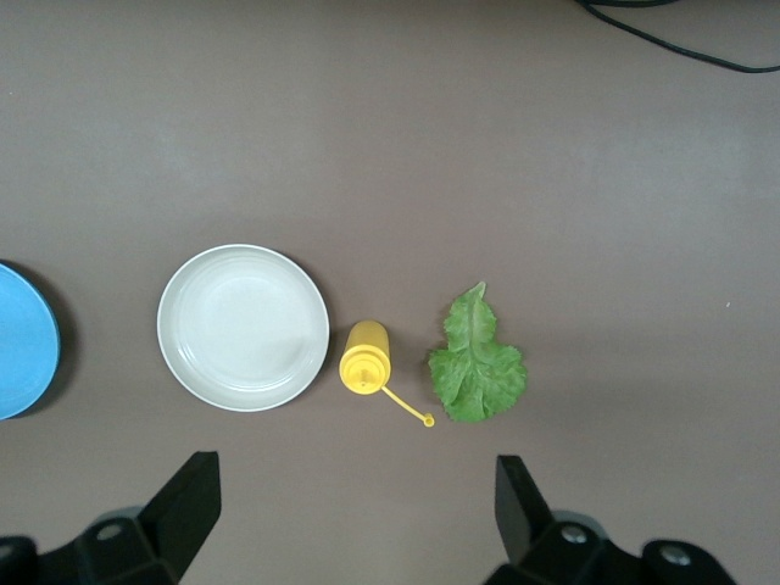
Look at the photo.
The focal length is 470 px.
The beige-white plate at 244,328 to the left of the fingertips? yes
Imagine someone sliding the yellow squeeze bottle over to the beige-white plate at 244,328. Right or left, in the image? left
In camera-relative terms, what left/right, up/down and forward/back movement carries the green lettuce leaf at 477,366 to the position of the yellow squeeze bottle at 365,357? 12.7 cm to the left, then 2.9 cm up, then 14.2 cm back
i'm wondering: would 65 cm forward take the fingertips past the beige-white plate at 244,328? yes
